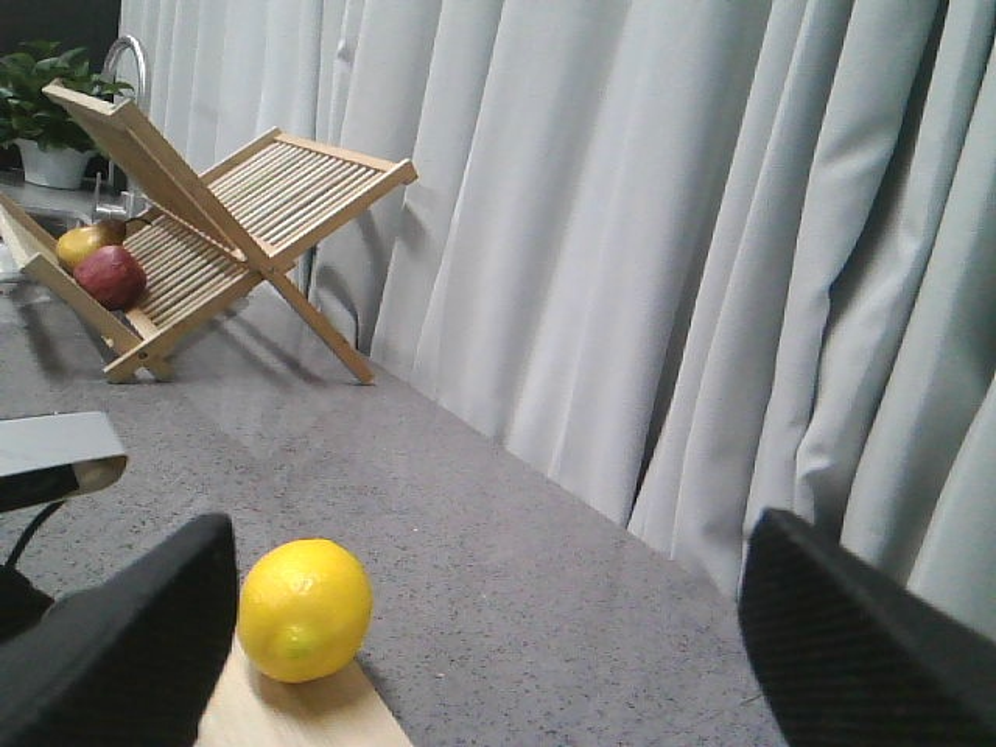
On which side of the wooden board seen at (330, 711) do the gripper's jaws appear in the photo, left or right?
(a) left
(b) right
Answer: (b)
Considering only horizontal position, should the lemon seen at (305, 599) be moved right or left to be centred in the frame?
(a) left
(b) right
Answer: (b)
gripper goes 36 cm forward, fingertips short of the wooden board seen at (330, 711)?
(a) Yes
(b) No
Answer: (b)
